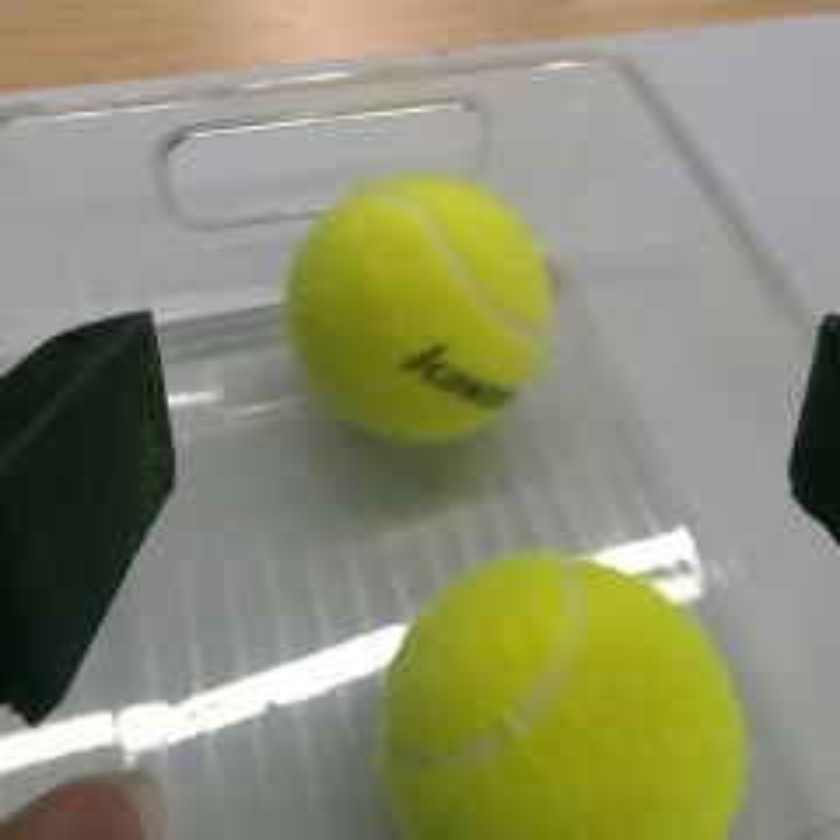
> Give your best guess for how wide the tennis ball at x=414, y=292 is. In cm, please. Digits only.
6.3
